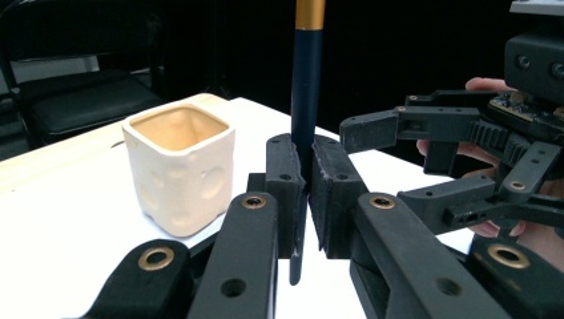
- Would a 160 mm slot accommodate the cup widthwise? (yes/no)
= Yes.
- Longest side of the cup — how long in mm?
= 133
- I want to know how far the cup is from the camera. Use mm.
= 317
